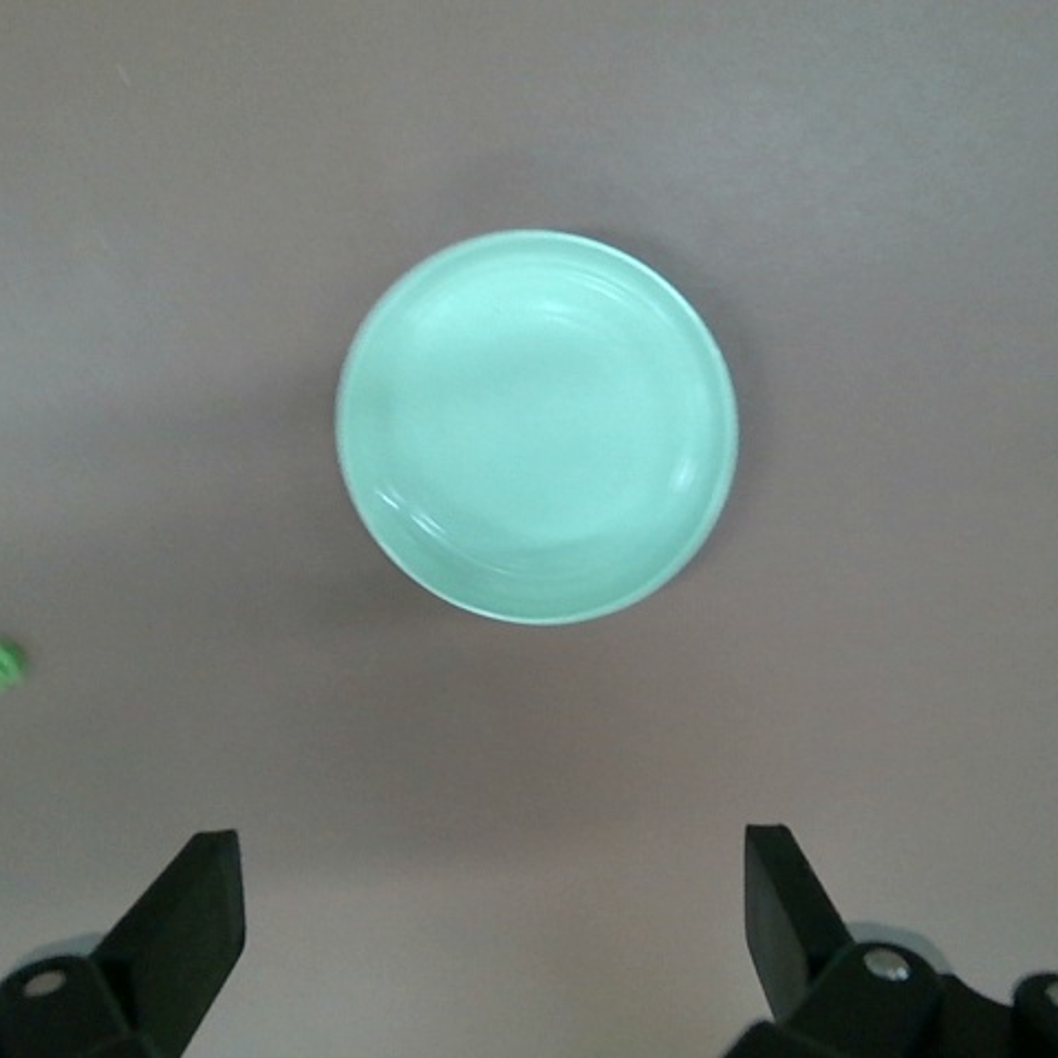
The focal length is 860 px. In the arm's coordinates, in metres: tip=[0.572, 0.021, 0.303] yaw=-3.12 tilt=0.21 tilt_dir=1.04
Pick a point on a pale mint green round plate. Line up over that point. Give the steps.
Pale mint green round plate: pixel (536, 402)
Where the gripper would land: (584, 481)
Offset right in the picture ≈ -0.025 m
Offset up in the picture ≈ 0.043 m
Picture right, in the arm's axes = (cos(yaw), sin(yaw)) = (cos(-3.12), sin(-3.12)) = (-1.000, -0.022)
Picture up, in the arm's axes = (-sin(yaw), cos(yaw)) = (0.022, -1.000)
Move = offset right × picture right + offset up × picture up = -0.025 × (-1.000, -0.022) + 0.043 × (0.022, -1.000) = (0.026, -0.042) m
Goal = tip + move = (0.572, 0.021) + (0.026, -0.042) = (0.598, -0.021) m
Length of the move = √(0.026² + (-0.042)²) = 0.049 m
Lined up already (within 0.02 m)? 0.049 ≥ 0.02, so no
